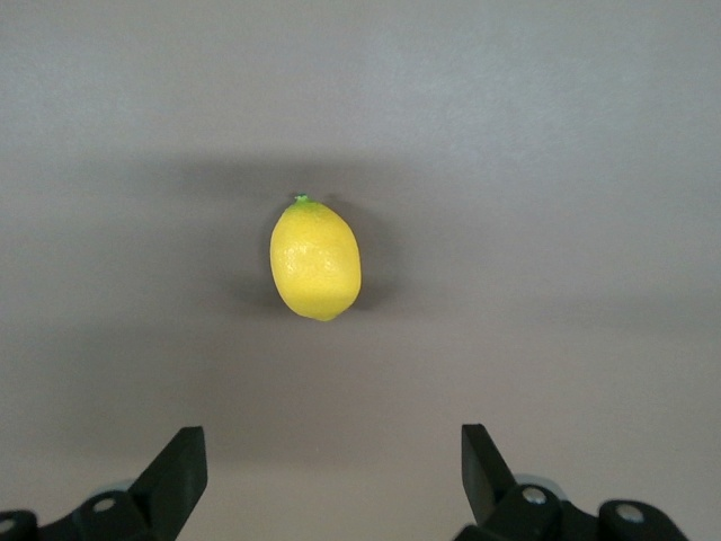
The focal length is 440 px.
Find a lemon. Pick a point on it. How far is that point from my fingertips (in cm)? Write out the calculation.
Where the fingertips would meet: at (334, 431), depth: about 16.4 cm
Lemon: at (313, 247), depth: about 29.1 cm
Forward = object depth - fingertip depth = 29.1 - 16.4 = 12.7 cm
Right of the fingertips: about -2.2 cm
Down from the fingertips: about -7.6 cm
Straight-line distance = sqrt(forward^2 + right^2 + down^2) = sqrt(12.7^2 + (-2.2)^2 + (-7.6)^2) = 15.0 cm
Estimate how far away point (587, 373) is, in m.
0.37
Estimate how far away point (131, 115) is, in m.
0.33
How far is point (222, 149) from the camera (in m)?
0.33
